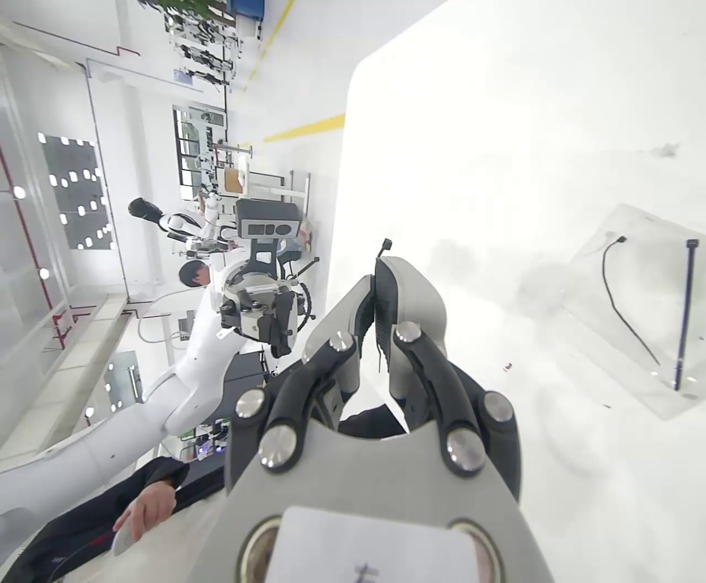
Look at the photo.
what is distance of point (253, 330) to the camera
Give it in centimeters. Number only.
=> 24.0
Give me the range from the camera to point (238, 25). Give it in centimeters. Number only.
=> 388.5
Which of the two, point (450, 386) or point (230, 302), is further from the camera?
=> point (230, 302)
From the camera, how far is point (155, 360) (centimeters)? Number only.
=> 528.9
